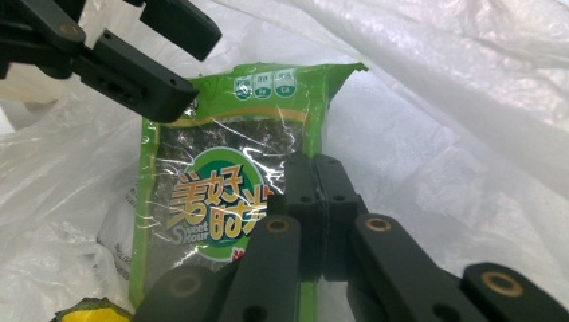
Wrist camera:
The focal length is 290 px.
> Estimate the camera's range to the point at (497, 259). No need to be exact.
13 cm
> With the point at (332, 83) as zero, what's the depth of the point at (83, 91)? No need to be exact.
14 cm
> Estimate the distance between the camera and the point at (53, 271). No need to be exact.
18 cm
> quick q: the point at (377, 71) under 30 cm from the cam?
Yes
> What's the range from the camera to the point at (94, 140)? No need to be exact.
22 cm
